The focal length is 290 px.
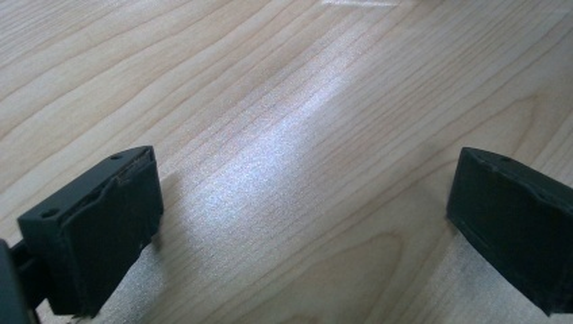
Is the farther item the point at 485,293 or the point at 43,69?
the point at 43,69

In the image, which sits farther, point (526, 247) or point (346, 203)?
point (346, 203)

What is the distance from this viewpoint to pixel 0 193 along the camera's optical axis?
0.097 metres

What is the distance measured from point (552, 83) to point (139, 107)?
0.160m

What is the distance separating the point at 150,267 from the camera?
0.090m

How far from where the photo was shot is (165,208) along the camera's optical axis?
9.6cm

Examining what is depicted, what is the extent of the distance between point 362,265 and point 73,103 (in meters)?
0.118

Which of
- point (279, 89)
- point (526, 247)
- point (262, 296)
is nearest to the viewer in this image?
point (526, 247)

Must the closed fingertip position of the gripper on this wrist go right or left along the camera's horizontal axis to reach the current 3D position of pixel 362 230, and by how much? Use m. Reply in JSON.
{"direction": "right", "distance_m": 0.020}

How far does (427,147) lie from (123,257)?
0.100m

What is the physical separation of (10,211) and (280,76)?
0.103 metres

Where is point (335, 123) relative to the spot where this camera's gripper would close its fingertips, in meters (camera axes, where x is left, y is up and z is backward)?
(-0.013, 0.010, 0.000)

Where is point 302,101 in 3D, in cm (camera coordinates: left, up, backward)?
(-0.6, 2.3, -11.1)

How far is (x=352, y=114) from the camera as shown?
109 millimetres

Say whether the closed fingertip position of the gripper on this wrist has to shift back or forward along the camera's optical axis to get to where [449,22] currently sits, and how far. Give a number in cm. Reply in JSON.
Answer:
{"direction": "forward", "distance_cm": 1.8}

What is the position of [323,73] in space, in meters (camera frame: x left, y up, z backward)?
(-0.015, 0.035, -0.115)

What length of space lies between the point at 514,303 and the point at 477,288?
0.036 ft

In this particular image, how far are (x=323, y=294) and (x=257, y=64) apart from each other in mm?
87

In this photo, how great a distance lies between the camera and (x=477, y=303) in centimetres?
8.8

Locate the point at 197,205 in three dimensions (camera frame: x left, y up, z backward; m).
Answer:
(0.029, -0.014, -0.097)

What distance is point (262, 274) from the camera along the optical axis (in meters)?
0.090

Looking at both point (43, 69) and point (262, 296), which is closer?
point (262, 296)

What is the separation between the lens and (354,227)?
9.5cm

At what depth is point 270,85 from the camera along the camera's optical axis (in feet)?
0.370

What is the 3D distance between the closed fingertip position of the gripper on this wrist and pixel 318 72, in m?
0.033

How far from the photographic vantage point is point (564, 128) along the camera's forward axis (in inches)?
4.28

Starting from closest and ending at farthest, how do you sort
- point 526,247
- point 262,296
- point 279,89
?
point 526,247 → point 262,296 → point 279,89
